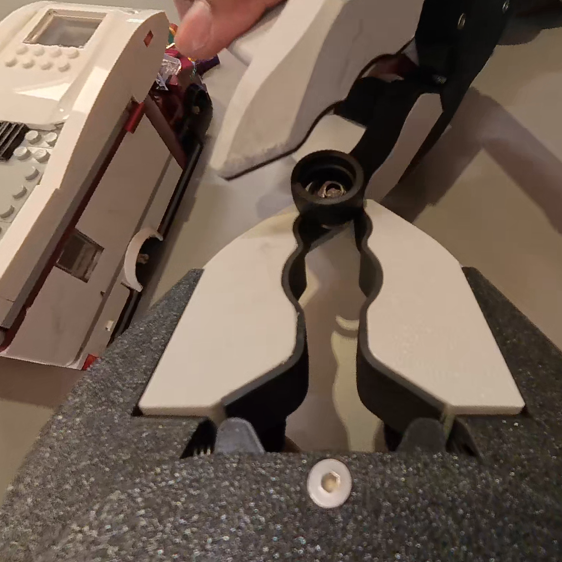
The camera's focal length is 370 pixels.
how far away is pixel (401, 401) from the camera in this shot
approx. 6.9 centimetres
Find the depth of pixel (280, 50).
approx. 9.0 centimetres
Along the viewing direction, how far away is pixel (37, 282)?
approx. 14.5 centimetres
